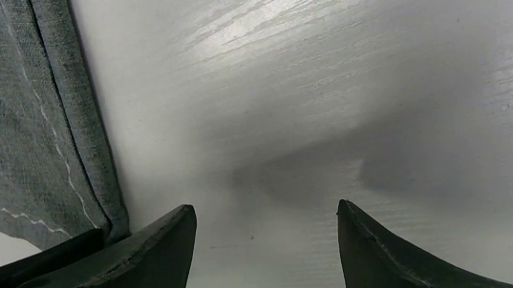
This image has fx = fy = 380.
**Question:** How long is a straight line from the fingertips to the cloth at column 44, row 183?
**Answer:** 18.2 centimetres

